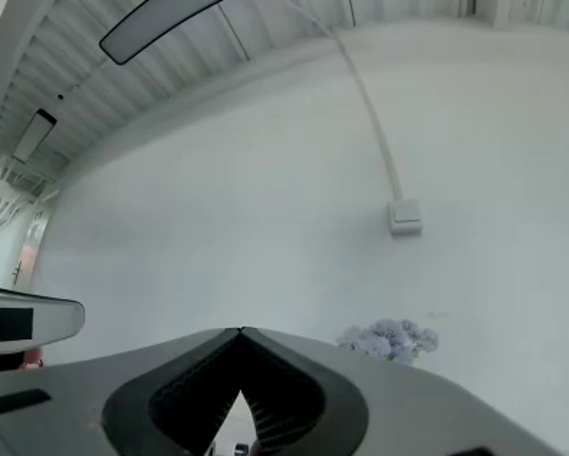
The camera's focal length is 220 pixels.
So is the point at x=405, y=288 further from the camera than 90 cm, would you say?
nope
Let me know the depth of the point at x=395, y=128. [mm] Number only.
715
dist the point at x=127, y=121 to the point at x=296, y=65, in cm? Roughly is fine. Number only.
163
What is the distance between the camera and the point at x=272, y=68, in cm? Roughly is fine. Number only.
108
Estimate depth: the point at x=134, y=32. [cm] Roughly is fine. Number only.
67
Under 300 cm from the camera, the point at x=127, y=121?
yep
